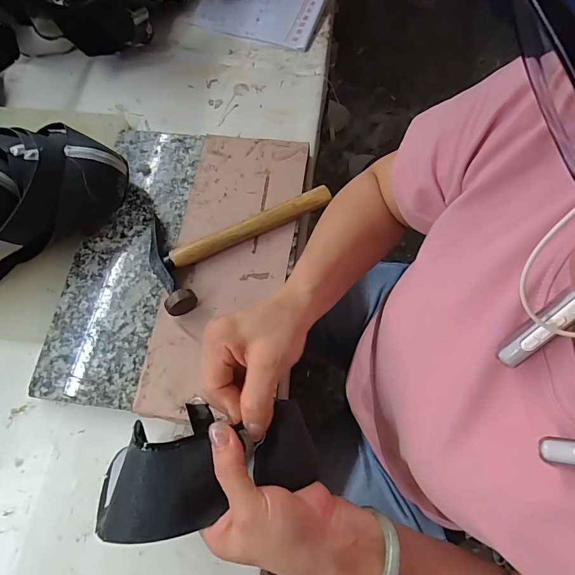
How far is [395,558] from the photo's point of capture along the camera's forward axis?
0.850 ft

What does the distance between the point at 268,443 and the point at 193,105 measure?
1.727ft

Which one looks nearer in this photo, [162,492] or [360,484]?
[162,492]

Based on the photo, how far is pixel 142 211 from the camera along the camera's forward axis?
1.598ft

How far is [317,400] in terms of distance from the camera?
3.551ft

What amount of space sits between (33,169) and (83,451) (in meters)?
0.32

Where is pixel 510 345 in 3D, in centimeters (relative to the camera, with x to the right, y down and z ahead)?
(12.3, 3.2, 20.3)

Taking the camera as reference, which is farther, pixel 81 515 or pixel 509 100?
pixel 81 515

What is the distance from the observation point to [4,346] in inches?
17.87

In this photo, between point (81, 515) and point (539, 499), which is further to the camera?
point (81, 515)

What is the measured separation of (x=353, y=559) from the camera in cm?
24.9

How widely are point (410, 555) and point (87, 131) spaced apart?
2.109 ft

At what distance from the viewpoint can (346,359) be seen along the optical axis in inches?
23.86

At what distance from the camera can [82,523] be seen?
0.39 metres

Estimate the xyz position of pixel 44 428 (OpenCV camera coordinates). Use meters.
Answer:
(-0.279, 0.162, 0.421)

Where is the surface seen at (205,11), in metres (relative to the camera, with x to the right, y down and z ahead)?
(-0.145, -0.491, 0.651)

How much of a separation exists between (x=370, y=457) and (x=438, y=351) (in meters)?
0.30

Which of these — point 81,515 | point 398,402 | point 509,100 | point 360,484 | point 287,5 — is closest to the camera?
point 509,100

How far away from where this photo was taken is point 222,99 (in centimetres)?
58.3

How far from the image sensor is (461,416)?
0.768ft

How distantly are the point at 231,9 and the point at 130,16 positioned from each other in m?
0.20

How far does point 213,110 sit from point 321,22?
255mm

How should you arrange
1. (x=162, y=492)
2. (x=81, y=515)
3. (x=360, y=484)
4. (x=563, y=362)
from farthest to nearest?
(x=360, y=484) → (x=81, y=515) → (x=162, y=492) → (x=563, y=362)
